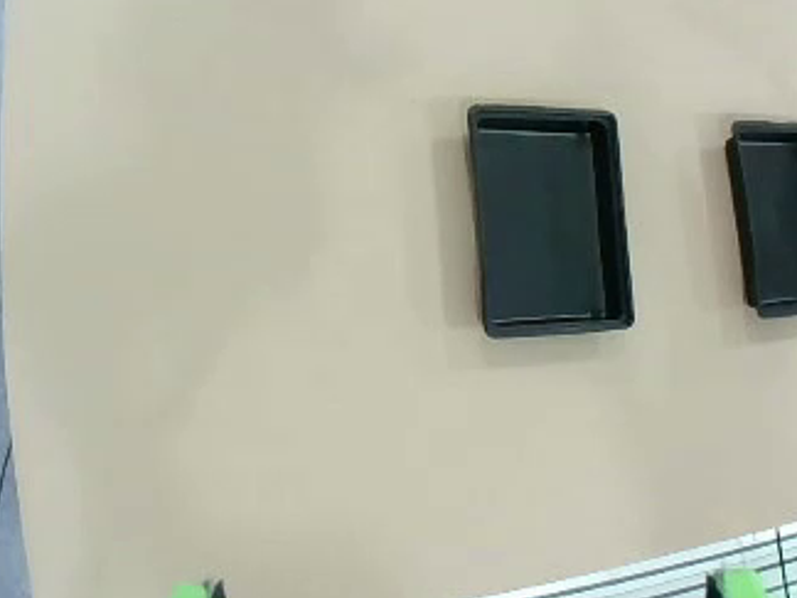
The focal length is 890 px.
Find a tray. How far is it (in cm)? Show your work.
Pixel: (547, 163)
Opposite edges: (477, 223), (622, 213)
Size in pixels = √((622 − 477)² + (223 − 213)²) = 145 px
Actual size ≈ 12.8 cm
Distance = focal length × actual size ÷ size in pixels = 890 × 12.8 ÷ 145 = 78.6 cm
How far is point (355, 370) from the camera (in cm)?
67.8
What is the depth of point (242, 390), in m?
0.644
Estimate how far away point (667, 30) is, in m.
0.816
